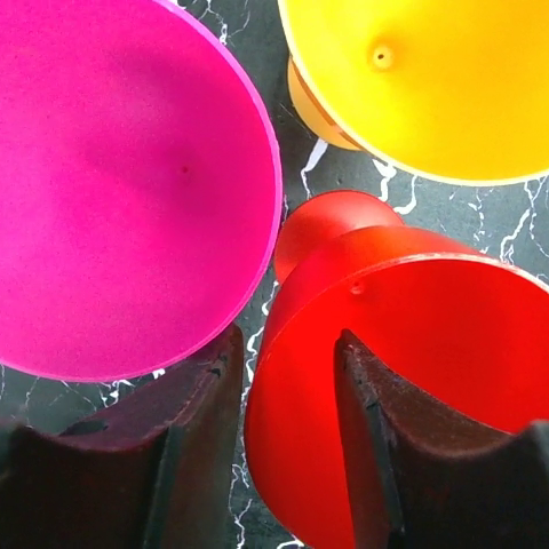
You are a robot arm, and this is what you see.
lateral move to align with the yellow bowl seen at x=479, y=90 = right 6.0 centimeters
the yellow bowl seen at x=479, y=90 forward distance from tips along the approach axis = 6.0 centimeters
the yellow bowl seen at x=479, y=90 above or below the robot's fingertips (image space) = above
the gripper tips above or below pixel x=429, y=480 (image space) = above
